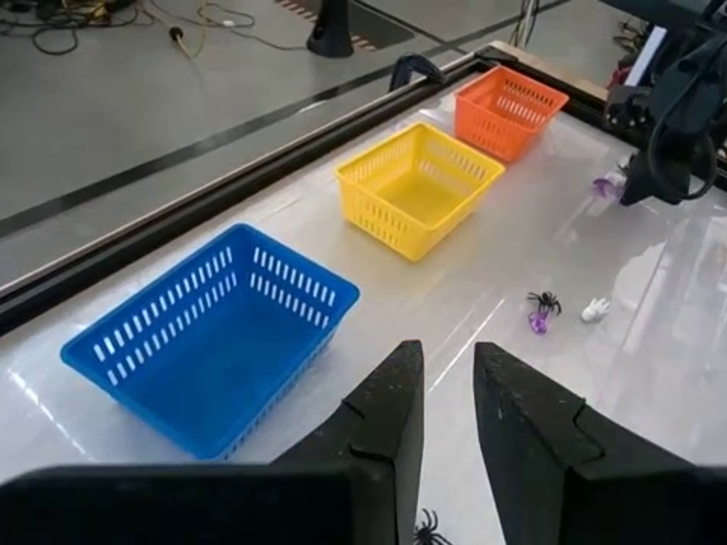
Question: If the two vertical halves of the frame changed places, would the black spider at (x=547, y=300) be found to the left of the centre line?
Answer: Yes

Question: Sideways bump of the black spider with the gripper: leading edge is left or right, camera view?
Answer: Right

